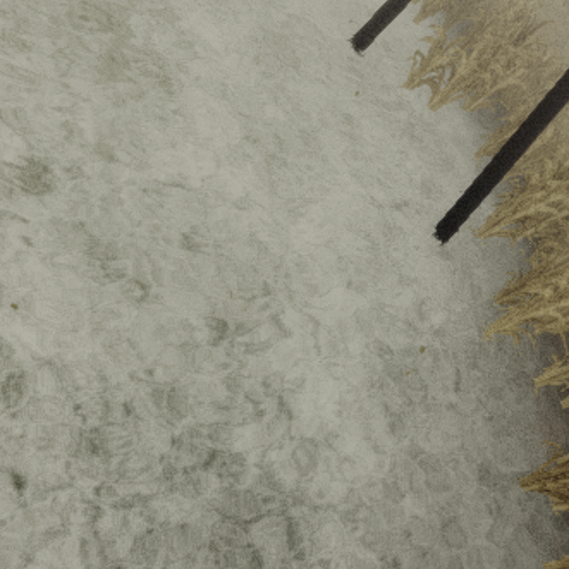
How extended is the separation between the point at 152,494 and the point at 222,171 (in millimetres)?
3672

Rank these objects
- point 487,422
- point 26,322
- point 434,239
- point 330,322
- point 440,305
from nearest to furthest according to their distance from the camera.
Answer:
point 26,322, point 330,322, point 487,422, point 440,305, point 434,239

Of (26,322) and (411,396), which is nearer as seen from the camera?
(26,322)

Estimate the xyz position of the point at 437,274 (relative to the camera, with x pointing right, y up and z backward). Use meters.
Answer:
(2.19, 0.15, -7.80)

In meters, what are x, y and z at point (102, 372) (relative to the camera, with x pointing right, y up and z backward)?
(-1.52, -0.74, -4.66)

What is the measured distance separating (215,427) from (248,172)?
3175mm

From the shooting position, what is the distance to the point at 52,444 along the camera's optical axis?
4.21 meters

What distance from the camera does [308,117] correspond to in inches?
310

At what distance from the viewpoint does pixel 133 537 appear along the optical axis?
4204 millimetres

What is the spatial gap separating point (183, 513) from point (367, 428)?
87.0 inches

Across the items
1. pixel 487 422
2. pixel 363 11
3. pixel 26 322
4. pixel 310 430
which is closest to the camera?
pixel 26 322

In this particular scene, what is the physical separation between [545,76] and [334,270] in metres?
7.65

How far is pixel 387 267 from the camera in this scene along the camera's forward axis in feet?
23.9

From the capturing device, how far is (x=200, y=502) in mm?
4585

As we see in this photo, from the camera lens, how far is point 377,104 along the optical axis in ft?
29.8

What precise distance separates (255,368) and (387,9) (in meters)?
6.47

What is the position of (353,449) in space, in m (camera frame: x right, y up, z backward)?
(0.71, -1.69, -5.64)

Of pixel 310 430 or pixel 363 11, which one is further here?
pixel 363 11

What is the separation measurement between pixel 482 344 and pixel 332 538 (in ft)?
12.3

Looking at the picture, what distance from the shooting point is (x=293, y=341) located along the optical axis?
19.3ft

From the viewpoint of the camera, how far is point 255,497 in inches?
191

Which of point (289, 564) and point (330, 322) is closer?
point (289, 564)

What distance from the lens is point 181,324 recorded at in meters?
5.27
